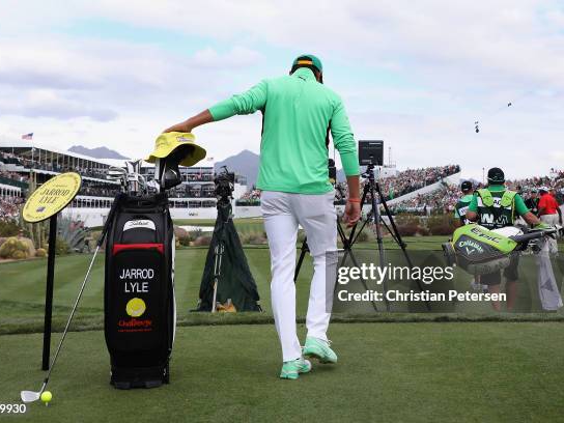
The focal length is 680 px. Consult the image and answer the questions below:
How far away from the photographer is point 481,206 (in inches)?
326

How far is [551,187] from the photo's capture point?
1657 inches

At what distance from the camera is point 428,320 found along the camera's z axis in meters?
6.06

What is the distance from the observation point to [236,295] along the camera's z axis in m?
8.25

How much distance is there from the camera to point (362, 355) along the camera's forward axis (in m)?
4.58

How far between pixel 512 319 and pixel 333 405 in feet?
10.9

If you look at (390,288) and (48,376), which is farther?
(390,288)

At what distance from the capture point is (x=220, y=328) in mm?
5756

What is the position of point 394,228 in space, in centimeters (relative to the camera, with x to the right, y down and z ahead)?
(149, 23, 902)

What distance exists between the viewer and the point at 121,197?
13.3 ft

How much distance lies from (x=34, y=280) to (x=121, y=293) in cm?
923

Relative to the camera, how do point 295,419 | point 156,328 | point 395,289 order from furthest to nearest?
1. point 395,289
2. point 156,328
3. point 295,419

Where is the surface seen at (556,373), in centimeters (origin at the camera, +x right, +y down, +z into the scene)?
(159, 94, 395)

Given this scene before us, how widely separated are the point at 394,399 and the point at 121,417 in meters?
1.35

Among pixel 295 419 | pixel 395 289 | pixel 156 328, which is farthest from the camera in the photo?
pixel 395 289

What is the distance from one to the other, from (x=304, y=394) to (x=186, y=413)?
0.68 meters

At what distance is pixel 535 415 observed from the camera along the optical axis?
317cm

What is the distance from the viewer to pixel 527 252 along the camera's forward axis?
964 centimetres

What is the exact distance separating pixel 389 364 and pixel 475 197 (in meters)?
4.54

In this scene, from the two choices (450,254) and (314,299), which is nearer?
(314,299)

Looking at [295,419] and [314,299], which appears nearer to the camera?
[295,419]

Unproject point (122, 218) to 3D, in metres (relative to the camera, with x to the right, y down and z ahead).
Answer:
(-0.95, 0.04, 4.01)

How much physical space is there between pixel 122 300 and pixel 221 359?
34.9 inches
